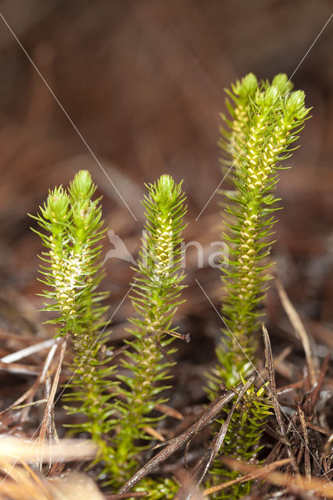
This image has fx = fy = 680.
Question: Need the farther of the point at x=119, y=320 and the point at x=7, y=351 from the camera. Answer in JSON.
Answer: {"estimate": "point at x=119, y=320"}

Question: depth of the dead stick near x=275, y=395
Give it in millimeters. Roughly is fine. Answer in JSON.
Answer: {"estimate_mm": 166}

Question: Please compute the straight-line distance between the point at x=7, y=351 and the dead stick near x=275, y=395. Give it in millimeters. Roughly is fine. Answer in JSON.
Answer: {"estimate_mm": 79}

